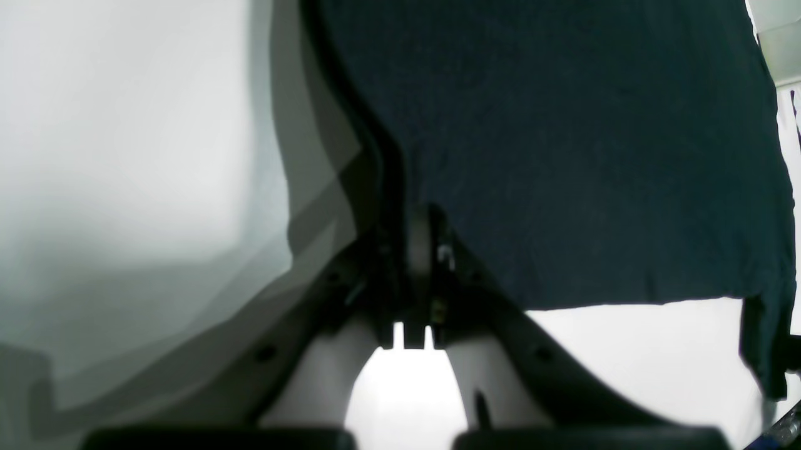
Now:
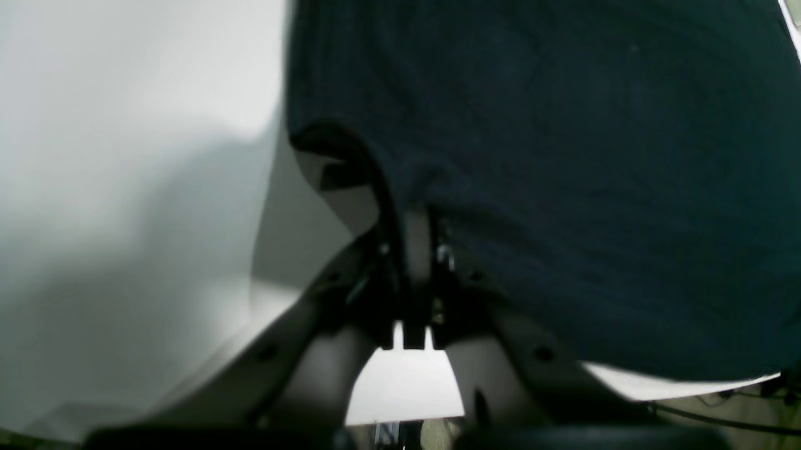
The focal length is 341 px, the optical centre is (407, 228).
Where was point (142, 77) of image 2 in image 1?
out of view
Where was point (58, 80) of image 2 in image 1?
out of view
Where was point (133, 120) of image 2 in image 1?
out of view
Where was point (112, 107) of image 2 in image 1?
out of view
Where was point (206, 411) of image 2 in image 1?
on the gripper
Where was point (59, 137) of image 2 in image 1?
out of view
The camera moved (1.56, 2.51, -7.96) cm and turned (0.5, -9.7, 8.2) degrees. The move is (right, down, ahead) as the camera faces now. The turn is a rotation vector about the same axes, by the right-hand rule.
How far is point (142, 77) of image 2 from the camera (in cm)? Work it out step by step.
In image 1: out of view, so can't triangulate
Depth ~ 15.5 cm
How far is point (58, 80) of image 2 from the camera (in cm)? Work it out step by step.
In image 1: out of view, so can't triangulate
Depth ~ 14.3 cm
